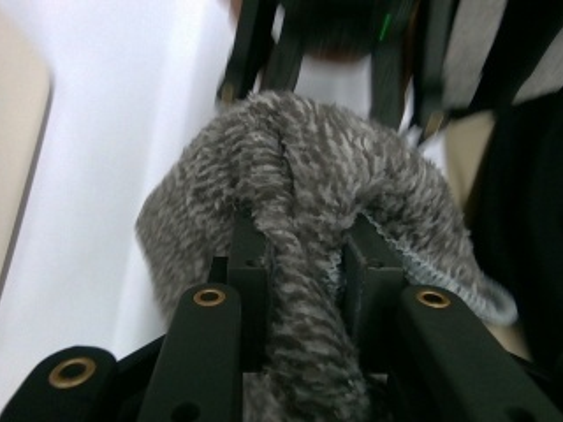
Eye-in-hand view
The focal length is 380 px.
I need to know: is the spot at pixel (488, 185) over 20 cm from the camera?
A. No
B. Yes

B.

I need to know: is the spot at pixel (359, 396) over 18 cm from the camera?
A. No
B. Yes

A.

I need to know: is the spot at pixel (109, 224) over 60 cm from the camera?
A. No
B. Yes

A.

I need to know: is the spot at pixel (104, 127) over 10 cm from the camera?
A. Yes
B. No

A.

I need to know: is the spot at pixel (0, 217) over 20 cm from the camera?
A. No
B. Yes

B.

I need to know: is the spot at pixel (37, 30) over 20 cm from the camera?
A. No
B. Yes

B.

